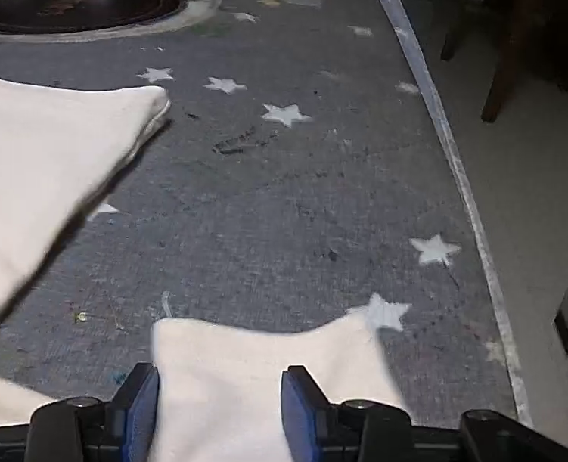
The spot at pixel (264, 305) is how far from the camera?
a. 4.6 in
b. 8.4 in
b
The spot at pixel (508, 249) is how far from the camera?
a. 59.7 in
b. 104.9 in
a
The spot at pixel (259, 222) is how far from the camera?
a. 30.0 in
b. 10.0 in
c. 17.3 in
b
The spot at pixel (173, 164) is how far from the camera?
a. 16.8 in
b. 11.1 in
b
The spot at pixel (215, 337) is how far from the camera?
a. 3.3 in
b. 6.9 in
b
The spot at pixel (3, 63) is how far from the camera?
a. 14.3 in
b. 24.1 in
a
